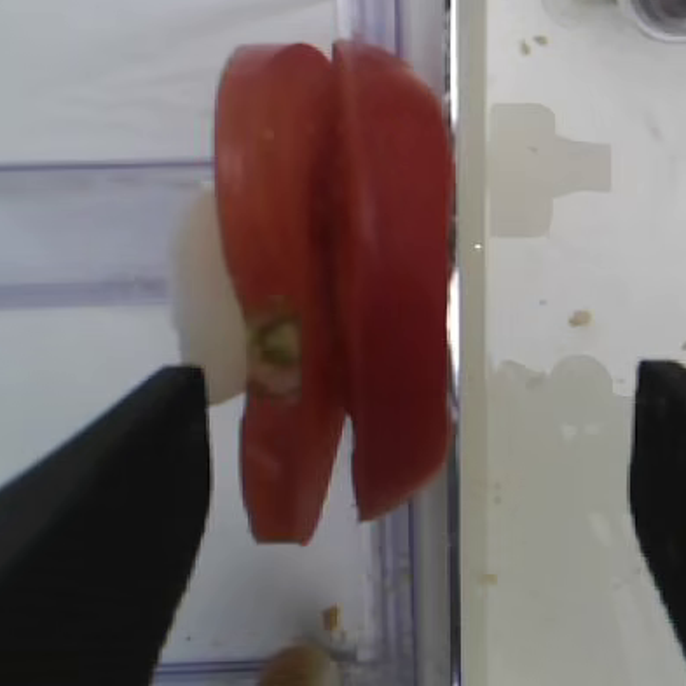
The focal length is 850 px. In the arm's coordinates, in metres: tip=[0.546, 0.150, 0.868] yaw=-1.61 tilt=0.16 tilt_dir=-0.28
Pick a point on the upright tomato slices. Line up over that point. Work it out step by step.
Upright tomato slices: at (337, 287)
Spot straight below the gripper: (418, 383)
Gap right in the image ≈ -0.013 m
Gap up in the image ≈ 0.013 m
Image right, in the arm's axes = (cos(yaw), sin(yaw)) = (cos(-1.61), sin(-1.61)) = (-0.039, -0.999)
Image up, in the arm's axes = (-sin(yaw), cos(yaw)) = (0.999, -0.039)
Move = gap right · image right + gap up · image up = -0.013 · (-0.039, -0.999) + 0.013 · (0.999, -0.039) = (0.013, 0.012) m
Target = tip + move = (0.546, 0.150) + (0.013, 0.012) = (0.559, 0.162) m
Distance to move = √(0.013² + 0.012²) = 0.018 m
Lined up before the move (within 0.02 m)? 0.018 < 0.02, so yes
